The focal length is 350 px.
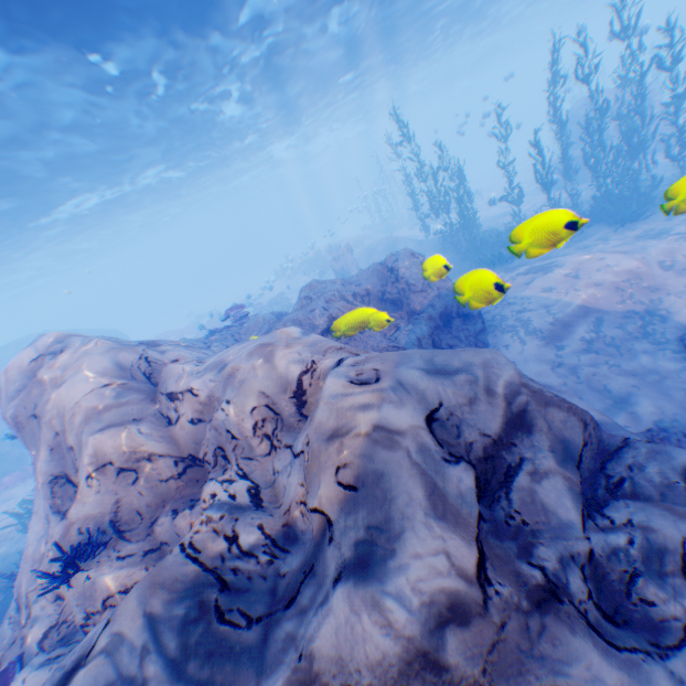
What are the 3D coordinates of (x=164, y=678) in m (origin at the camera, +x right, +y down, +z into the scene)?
(-1.17, 2.22, 2.33)

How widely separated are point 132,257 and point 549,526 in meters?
88.9

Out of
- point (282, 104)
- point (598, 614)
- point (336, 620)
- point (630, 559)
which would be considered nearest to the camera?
point (336, 620)

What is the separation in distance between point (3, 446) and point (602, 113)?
32721mm

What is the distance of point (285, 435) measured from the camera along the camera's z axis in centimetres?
413

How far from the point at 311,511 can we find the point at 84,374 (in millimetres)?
4793

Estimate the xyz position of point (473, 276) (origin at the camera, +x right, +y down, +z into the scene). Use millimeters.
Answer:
(1785, -907, 4808)

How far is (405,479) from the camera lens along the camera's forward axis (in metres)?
2.73

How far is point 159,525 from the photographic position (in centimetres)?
459

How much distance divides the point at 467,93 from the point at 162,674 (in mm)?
89003

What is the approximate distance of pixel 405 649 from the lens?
2.21 m

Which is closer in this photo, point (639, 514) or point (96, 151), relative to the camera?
point (639, 514)

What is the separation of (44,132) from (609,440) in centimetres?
2078

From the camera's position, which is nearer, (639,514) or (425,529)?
(425,529)

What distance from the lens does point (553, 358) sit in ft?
28.0

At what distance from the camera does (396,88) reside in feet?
121

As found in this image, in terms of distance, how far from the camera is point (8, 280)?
39178 millimetres

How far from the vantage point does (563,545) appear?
9.16 feet

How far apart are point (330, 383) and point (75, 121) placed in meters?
18.4

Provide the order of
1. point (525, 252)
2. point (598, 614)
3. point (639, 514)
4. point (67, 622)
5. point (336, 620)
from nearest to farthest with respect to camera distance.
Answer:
point (336, 620) < point (598, 614) < point (639, 514) < point (525, 252) < point (67, 622)

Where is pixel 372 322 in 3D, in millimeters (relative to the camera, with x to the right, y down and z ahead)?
(476, -327, 5717)

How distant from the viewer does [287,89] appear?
2249cm

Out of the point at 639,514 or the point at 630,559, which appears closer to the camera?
the point at 630,559
